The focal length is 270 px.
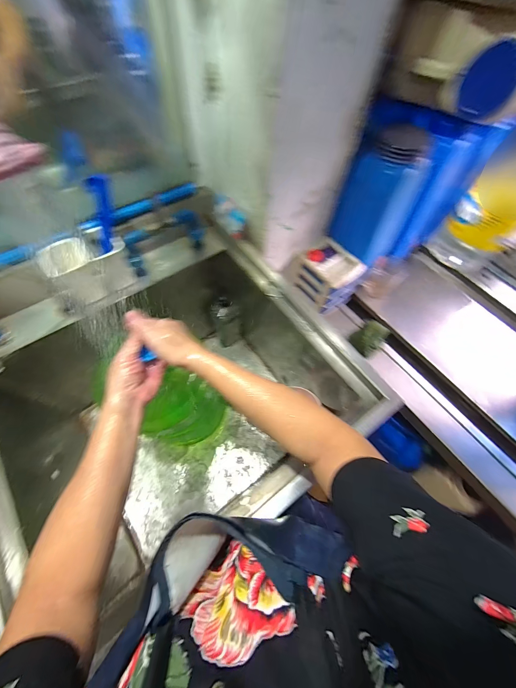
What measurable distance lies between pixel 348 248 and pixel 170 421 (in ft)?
2.279

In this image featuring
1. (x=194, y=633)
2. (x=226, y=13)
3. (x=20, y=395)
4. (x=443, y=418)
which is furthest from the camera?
(x=443, y=418)

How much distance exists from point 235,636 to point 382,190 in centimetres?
84.8

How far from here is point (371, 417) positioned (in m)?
0.496

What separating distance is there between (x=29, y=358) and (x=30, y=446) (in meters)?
0.283

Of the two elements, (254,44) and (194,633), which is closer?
(194,633)

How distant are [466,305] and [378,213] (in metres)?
0.562

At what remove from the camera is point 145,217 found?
2.211ft

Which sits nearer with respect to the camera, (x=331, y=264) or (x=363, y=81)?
(x=363, y=81)

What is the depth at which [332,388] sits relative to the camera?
2.671 feet

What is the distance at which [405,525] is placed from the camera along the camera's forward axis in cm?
20.1

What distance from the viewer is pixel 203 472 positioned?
0.805m

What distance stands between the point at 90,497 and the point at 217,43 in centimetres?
69.4

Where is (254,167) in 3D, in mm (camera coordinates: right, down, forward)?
(-7, -362, 546)

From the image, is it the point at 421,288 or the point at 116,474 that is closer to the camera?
the point at 116,474

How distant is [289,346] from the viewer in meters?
1.027

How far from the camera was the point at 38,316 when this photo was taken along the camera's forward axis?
0.589 m

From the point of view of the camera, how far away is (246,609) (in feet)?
0.710

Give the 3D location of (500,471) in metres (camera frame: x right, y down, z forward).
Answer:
(0.649, 0.340, 0.710)

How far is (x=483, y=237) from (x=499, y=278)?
25.6 centimetres

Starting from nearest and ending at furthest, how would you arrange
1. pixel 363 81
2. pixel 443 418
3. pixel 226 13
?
pixel 226 13
pixel 363 81
pixel 443 418

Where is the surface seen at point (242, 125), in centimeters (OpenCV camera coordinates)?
(-3.0, -41.0, 49.9)

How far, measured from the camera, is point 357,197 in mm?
720
